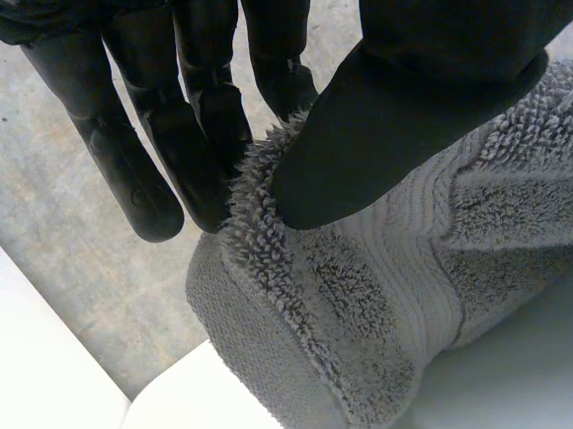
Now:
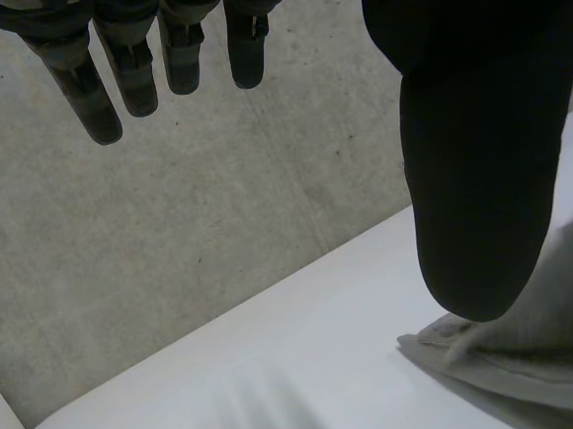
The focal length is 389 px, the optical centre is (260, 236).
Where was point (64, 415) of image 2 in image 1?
[161, 382]
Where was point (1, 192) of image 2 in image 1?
[73, 182]
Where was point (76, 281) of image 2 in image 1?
[152, 257]
